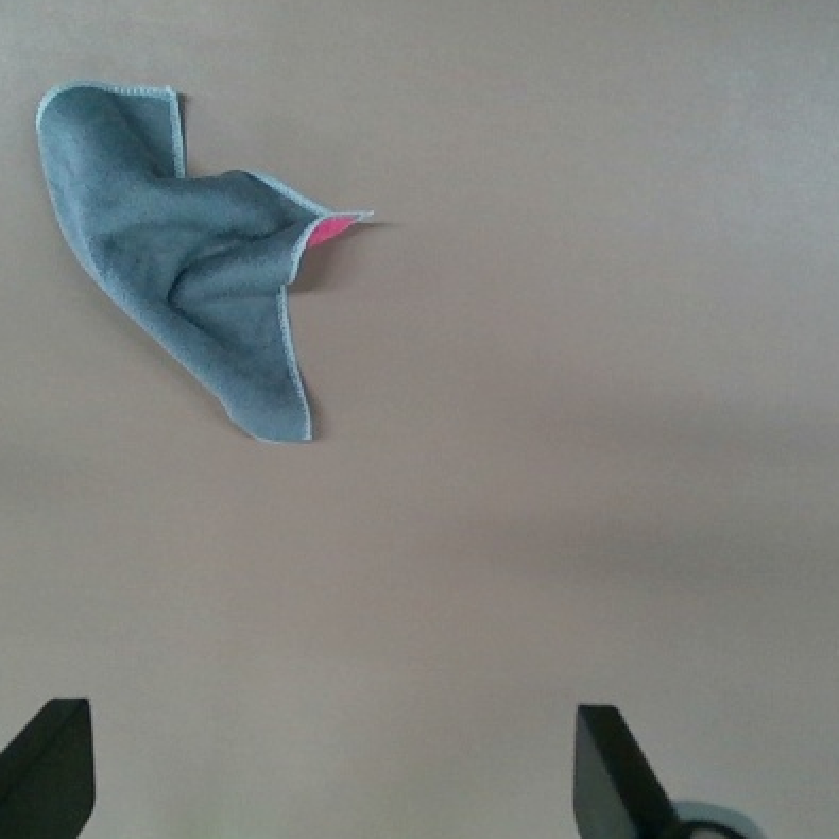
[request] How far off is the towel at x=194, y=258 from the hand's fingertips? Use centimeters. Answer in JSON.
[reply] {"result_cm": 41.8}
